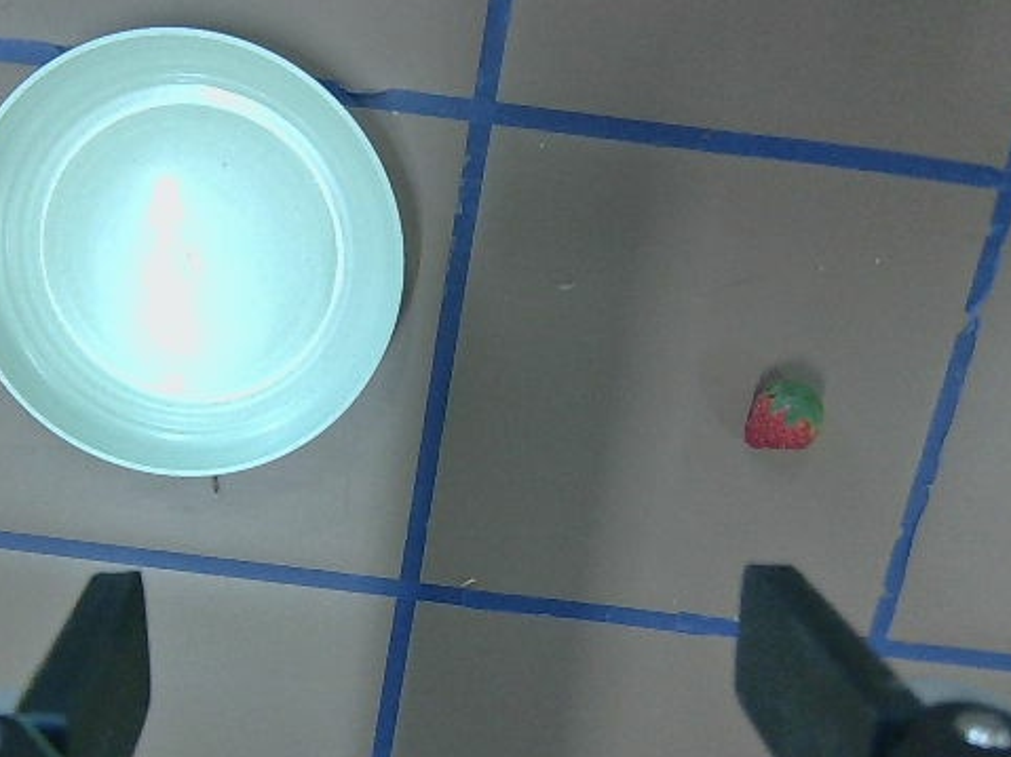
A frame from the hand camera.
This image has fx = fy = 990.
For a two-finger grasp, how wide is the pale mint plate?
19.5cm
